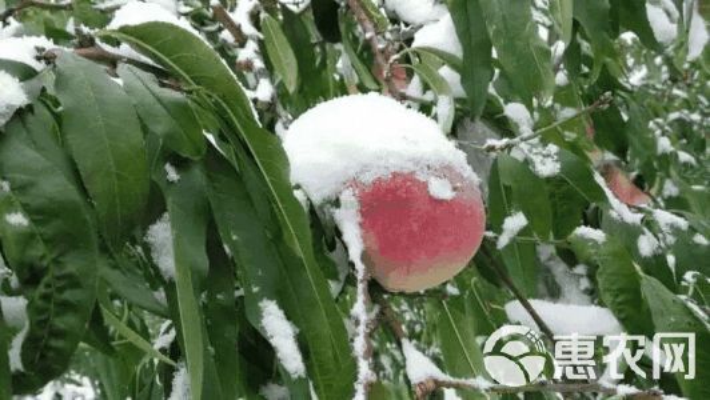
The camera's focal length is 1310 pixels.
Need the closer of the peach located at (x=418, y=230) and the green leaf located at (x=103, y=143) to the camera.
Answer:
The green leaf.
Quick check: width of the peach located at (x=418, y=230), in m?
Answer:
About 0.072m.
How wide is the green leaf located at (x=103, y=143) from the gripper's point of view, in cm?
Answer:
About 3.3cm.
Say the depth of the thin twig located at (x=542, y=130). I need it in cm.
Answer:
About 79.1cm.
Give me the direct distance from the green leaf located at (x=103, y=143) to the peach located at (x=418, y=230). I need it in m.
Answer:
About 0.223m.
